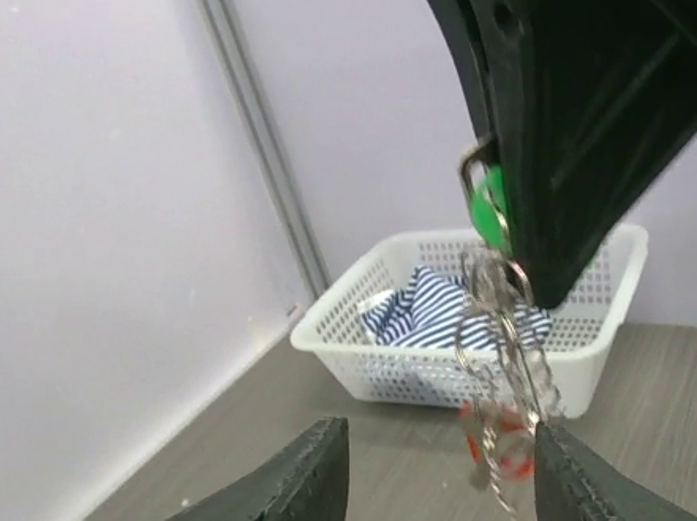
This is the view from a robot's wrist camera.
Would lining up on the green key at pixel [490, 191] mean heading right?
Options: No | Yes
Yes
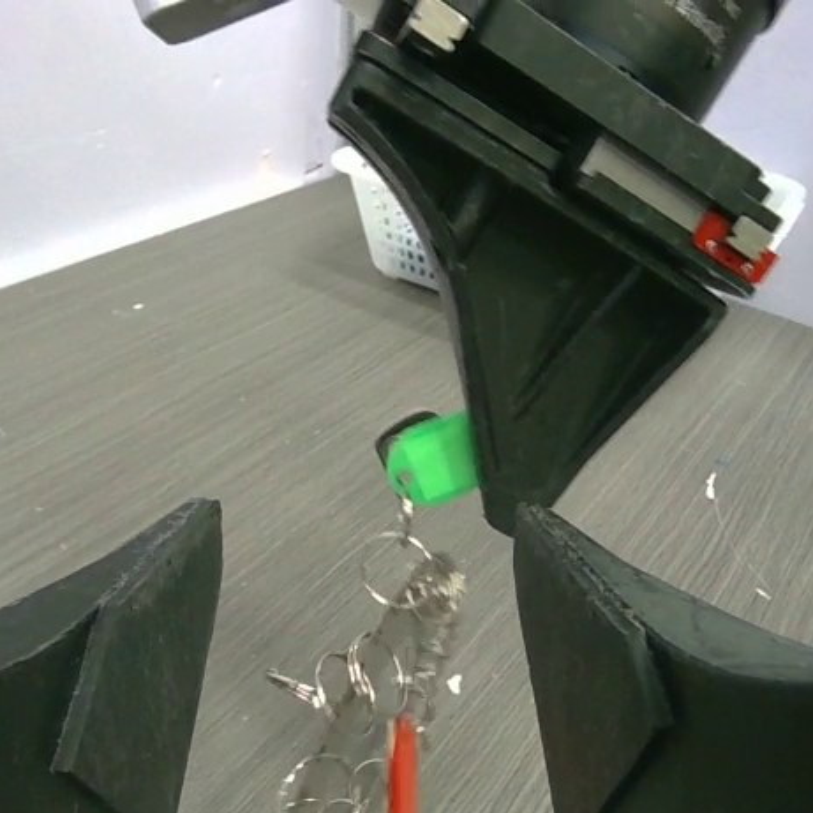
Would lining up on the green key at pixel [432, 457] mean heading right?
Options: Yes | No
Yes
